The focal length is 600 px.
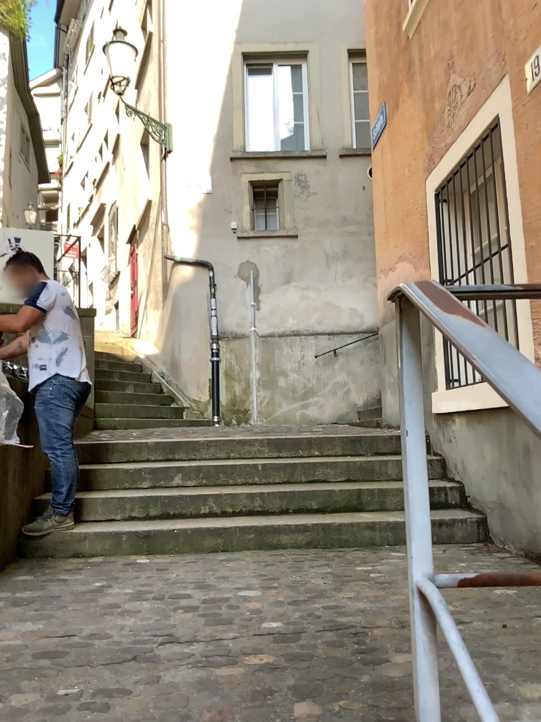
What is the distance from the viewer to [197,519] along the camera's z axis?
367 cm

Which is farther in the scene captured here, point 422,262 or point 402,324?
point 422,262

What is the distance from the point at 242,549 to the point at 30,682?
1.72 metres

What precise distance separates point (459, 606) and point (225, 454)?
238cm

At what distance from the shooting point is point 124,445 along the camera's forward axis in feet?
14.2

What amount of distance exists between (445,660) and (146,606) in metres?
1.39

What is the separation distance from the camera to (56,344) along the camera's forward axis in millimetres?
3459

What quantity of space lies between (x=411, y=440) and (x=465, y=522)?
2.90 meters

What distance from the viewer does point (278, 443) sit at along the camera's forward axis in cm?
448

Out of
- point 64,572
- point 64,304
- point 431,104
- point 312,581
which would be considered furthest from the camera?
point 431,104

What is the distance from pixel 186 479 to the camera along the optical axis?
13.4 feet

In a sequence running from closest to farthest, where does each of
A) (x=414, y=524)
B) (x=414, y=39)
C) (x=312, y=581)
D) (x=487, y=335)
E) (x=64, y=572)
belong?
1. (x=487, y=335)
2. (x=414, y=524)
3. (x=312, y=581)
4. (x=64, y=572)
5. (x=414, y=39)

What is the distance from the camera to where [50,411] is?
342 cm

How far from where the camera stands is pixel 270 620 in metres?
2.15

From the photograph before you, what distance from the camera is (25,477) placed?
3.35 meters

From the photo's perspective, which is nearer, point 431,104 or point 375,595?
point 375,595

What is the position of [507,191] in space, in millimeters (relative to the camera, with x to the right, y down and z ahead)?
(1207, -856, 3080)

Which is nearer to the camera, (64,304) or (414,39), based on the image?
(64,304)

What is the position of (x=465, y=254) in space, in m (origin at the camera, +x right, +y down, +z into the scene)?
(1.32, -0.72, 4.12)

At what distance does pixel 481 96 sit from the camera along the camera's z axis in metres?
3.43

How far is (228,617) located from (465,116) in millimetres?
3141

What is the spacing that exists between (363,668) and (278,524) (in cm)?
188

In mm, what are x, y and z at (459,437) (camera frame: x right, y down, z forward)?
(1191, 496, 3816)
